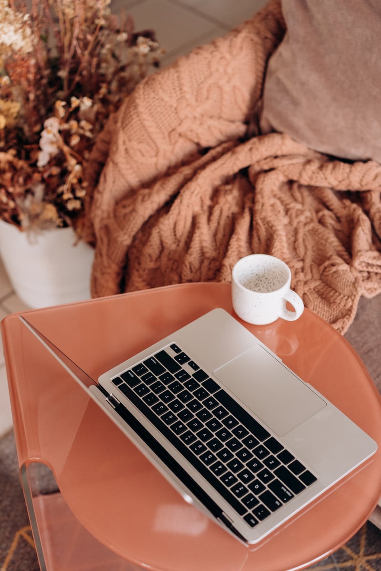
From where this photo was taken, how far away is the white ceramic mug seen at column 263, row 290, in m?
1.200 m
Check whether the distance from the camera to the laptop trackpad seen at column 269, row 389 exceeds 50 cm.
yes
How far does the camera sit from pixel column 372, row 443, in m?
1.052 m
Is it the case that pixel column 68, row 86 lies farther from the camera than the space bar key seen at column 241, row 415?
yes
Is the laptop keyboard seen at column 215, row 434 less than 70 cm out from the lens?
no
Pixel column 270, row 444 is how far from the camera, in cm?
104.2 cm
